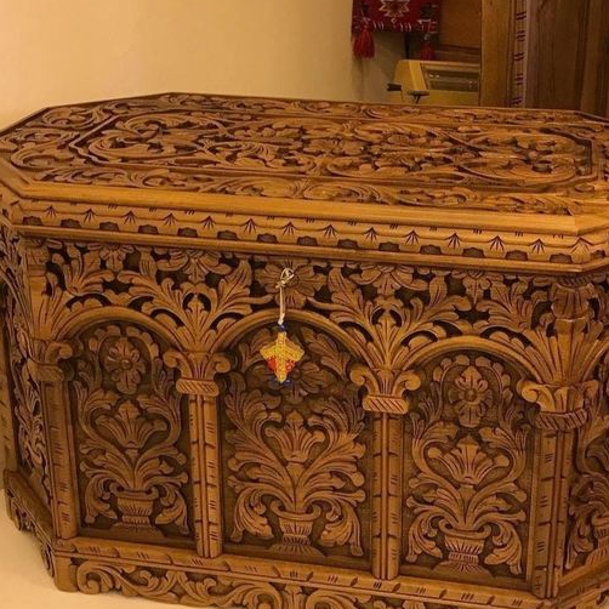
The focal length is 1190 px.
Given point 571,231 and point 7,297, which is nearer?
point 571,231

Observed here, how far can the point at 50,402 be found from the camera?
1315mm

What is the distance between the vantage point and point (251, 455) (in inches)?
50.8

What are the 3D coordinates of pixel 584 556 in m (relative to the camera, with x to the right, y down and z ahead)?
(0.31, 0.28, 1.29)

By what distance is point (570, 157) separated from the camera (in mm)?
1355

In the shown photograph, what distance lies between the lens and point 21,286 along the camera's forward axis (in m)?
1.30

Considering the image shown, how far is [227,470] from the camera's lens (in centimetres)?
130

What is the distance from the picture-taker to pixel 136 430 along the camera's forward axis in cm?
131

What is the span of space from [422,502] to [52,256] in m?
0.47

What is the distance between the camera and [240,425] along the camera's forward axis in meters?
1.28

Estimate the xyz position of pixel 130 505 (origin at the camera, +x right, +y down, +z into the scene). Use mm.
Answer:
(-197, 228, 1343)

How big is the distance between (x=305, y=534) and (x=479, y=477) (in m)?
0.21

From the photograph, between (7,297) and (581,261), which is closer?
(581,261)

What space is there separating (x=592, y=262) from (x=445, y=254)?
14 cm

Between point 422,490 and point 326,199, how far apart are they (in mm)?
329

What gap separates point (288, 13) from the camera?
200 cm

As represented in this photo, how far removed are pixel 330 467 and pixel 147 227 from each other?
32cm

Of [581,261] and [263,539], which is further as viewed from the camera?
[263,539]

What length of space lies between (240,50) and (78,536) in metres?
0.89

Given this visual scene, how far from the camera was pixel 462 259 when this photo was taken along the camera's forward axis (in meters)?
1.13

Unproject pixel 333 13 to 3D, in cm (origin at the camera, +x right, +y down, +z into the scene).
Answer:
(5, -51, 211)
